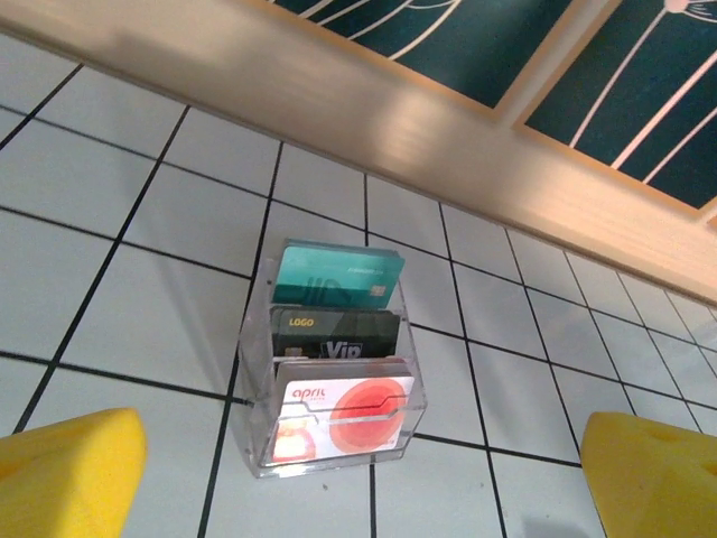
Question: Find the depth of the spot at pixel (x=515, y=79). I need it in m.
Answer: Maybe 0.47 metres.

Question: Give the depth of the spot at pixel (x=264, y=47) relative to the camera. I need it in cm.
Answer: That's 45 centimetres.

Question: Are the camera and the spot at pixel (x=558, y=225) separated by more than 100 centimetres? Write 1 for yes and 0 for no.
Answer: 0

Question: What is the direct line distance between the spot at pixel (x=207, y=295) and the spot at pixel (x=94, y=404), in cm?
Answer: Somewhere around 10 centimetres.

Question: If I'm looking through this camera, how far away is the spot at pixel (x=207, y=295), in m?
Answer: 0.32 metres or so.

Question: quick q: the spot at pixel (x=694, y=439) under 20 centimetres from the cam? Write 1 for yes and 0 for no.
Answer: 1

